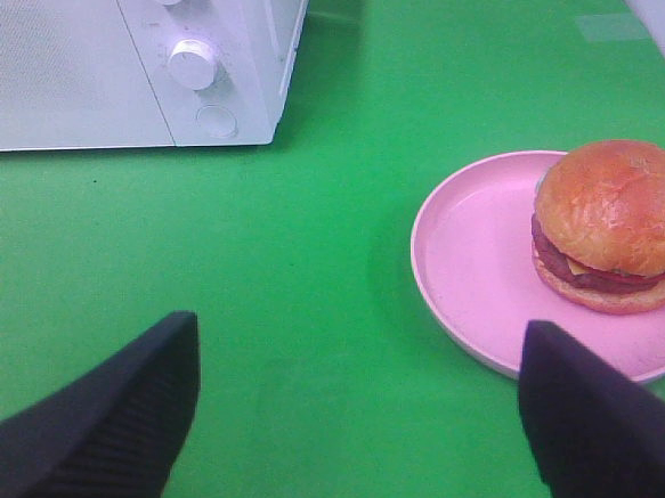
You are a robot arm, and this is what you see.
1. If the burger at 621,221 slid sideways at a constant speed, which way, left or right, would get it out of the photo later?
left
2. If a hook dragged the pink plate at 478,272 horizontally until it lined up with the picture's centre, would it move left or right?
left
